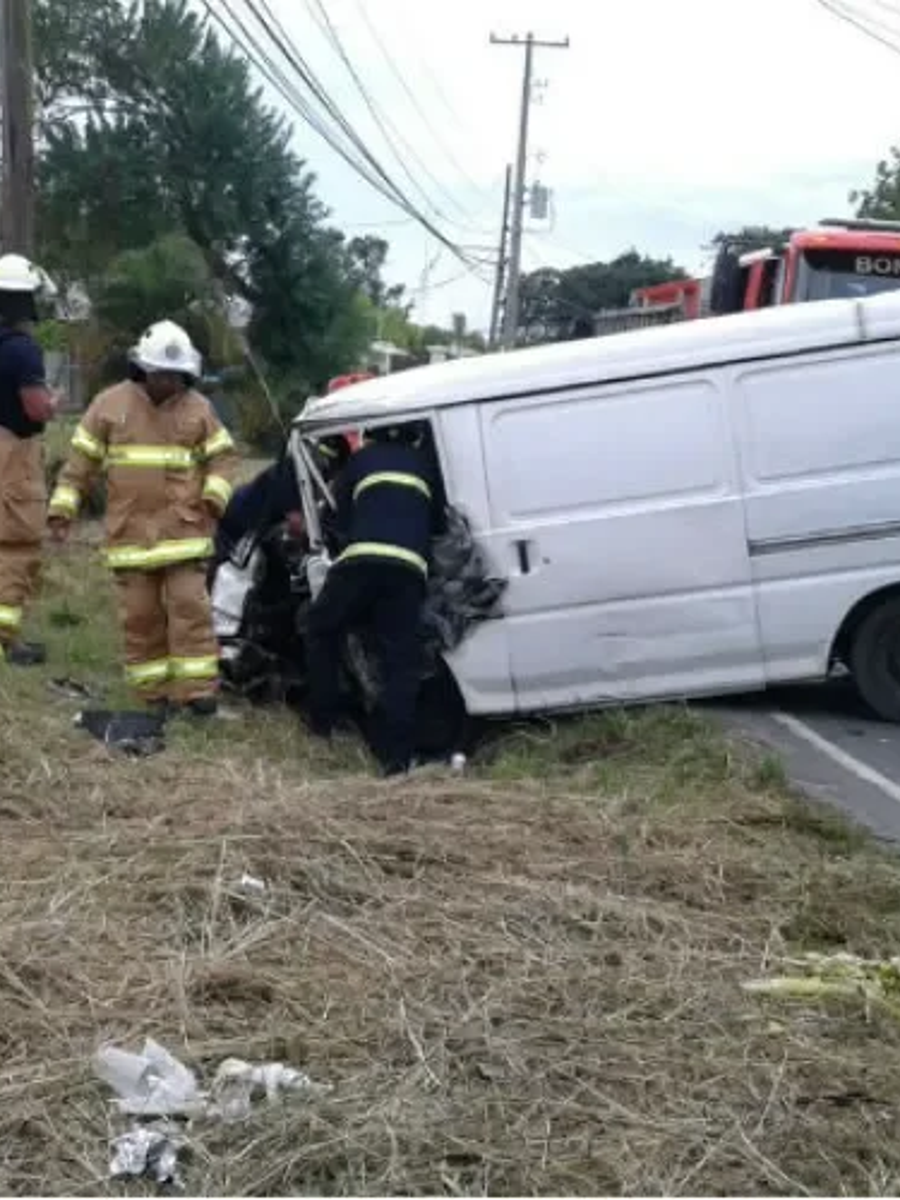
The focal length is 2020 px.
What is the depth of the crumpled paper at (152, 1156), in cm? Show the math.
Edges: (110, 1151), (184, 1151)
Actual size ≈ 15.5 cm
Size in the image = 184 - 110 = 74 px
Distance = focal length × actual size / size in the image = 2020 × 15.5 / 74 = 423.1 cm
